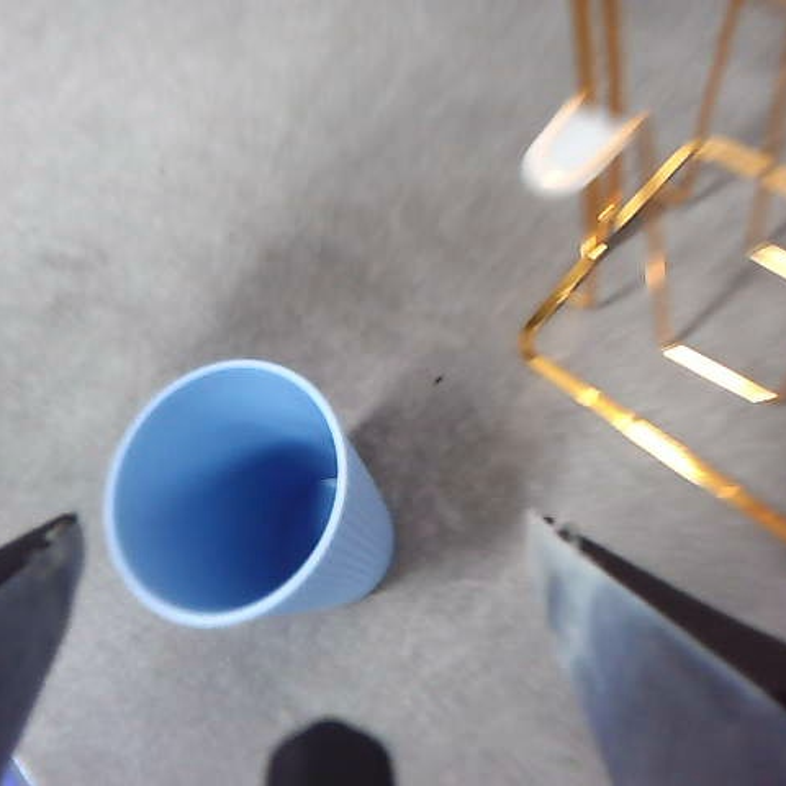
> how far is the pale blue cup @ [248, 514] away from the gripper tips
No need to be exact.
7in
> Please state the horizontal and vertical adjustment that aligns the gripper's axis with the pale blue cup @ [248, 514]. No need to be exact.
left by 1in, down by 3in
